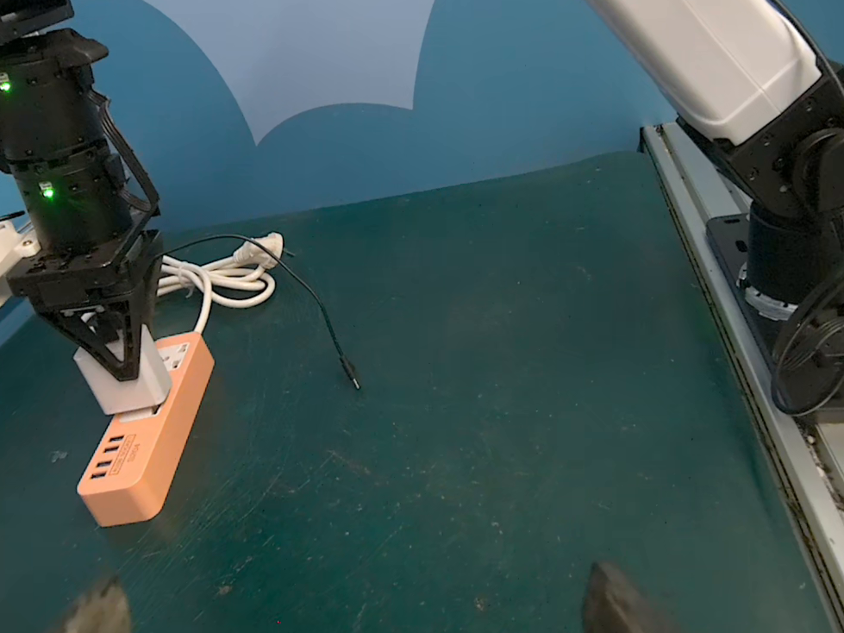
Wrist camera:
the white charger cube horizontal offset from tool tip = Left 6 inches
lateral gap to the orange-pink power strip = Left 5 inches
